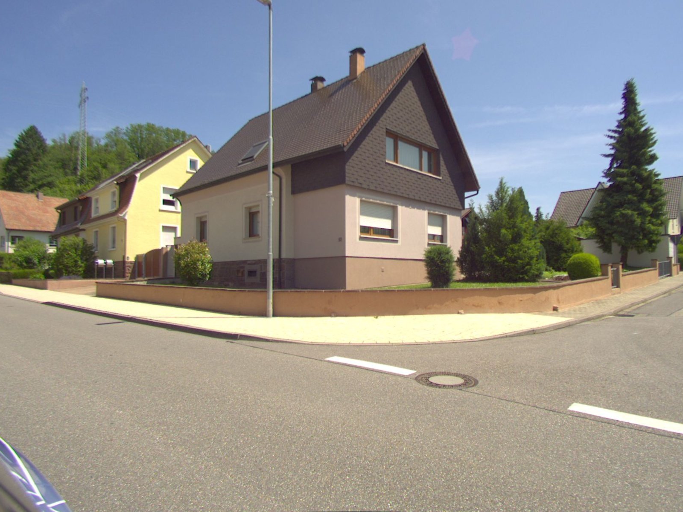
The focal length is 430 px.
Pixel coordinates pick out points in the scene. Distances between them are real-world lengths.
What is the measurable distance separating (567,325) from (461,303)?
2.47m

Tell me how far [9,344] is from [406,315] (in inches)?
329

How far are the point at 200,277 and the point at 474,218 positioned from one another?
11320mm

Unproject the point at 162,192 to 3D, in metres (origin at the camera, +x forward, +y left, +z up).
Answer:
(29.87, 12.29, 4.26)

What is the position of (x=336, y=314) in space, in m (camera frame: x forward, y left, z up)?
(10.63, 0.13, -1.42)

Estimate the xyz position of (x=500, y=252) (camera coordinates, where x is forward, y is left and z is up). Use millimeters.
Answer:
(16325, -6187, 119)

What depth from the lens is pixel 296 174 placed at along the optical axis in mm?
16171

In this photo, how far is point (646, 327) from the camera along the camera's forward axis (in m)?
9.03

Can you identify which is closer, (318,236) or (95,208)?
(318,236)

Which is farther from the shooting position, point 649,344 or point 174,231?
point 174,231

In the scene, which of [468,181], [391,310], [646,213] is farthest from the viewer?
[646,213]

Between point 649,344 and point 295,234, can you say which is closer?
point 649,344

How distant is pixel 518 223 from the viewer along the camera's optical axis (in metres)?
16.3

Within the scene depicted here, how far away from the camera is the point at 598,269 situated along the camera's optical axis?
15.3 metres

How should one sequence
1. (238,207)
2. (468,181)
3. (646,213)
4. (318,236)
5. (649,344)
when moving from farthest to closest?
(646,213) → (468,181) → (238,207) → (318,236) → (649,344)

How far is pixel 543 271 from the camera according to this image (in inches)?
644

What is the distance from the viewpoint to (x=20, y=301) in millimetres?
19989

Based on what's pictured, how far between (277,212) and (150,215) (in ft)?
53.1

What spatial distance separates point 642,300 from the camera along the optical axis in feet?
48.3

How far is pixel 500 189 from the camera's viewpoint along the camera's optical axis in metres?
17.1

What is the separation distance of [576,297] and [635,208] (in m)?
19.0

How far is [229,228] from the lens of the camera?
1897 centimetres

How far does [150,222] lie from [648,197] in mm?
33151
